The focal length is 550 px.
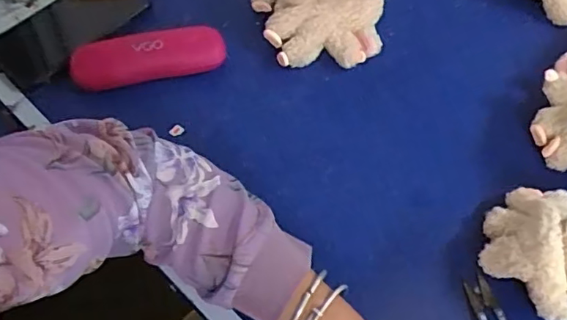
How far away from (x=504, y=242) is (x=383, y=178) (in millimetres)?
125

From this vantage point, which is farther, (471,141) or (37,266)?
(471,141)

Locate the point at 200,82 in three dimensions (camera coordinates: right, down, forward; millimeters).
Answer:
(-84, -78, 556)

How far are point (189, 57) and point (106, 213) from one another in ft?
0.761

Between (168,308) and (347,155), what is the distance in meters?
0.293

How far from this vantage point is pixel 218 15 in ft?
1.987

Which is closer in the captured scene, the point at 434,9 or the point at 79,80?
the point at 79,80

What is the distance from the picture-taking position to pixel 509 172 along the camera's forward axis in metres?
0.537

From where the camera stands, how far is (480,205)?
0.514m

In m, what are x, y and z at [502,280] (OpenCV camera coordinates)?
(0.186, 0.102, 0.469)

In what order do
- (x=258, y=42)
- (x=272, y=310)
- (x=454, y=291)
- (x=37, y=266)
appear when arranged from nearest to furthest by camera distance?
(x=37, y=266), (x=272, y=310), (x=454, y=291), (x=258, y=42)

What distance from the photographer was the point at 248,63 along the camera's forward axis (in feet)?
1.892

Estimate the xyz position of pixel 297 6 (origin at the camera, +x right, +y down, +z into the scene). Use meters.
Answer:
(0.015, -0.156, 0.565)

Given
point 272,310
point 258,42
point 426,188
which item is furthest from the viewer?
point 258,42

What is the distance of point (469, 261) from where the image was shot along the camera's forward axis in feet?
1.600

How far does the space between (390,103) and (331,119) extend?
2.53 inches

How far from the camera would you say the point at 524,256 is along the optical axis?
43.9 centimetres

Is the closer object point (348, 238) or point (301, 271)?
point (301, 271)

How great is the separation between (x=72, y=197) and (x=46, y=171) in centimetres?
2.2

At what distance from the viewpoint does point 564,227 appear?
0.435 meters

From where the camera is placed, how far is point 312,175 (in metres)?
0.532

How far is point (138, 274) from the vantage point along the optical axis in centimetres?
64.0

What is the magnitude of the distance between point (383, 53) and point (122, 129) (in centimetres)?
30.4
